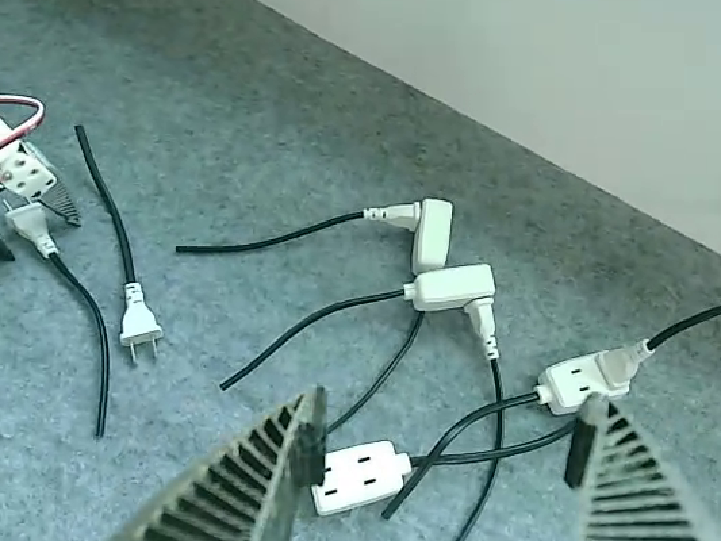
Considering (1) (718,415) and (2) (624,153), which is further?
(2) (624,153)

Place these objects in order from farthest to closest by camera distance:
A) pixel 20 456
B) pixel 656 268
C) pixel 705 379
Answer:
pixel 656 268
pixel 705 379
pixel 20 456

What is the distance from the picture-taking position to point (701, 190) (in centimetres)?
44.0

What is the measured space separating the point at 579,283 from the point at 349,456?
0.214 meters

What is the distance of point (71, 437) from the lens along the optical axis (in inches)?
13.51

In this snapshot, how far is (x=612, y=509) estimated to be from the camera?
0.091 m

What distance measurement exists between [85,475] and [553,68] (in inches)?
15.67

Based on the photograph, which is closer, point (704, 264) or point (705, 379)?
point (705, 379)

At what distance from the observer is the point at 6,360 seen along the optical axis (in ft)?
1.183

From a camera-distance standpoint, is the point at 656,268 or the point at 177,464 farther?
the point at 656,268

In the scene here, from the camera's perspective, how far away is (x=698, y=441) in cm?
38.8

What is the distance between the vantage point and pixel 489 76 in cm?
47.1

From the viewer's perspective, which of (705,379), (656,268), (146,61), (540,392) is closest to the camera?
(540,392)

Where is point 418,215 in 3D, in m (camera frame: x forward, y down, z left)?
(0.413, -0.037, -0.039)

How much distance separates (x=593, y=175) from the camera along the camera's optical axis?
1.580ft

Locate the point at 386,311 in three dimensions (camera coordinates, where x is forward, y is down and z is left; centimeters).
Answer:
(40.6, 2.8, -1.7)

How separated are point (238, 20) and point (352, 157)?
0.170 meters

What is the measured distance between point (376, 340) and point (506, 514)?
12.9cm

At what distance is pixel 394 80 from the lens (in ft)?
1.696

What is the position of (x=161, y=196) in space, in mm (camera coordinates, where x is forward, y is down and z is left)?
(431, -51, 139)

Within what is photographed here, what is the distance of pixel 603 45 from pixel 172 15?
1.135 ft

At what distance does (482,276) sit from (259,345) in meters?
0.147

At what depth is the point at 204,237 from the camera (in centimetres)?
41.9
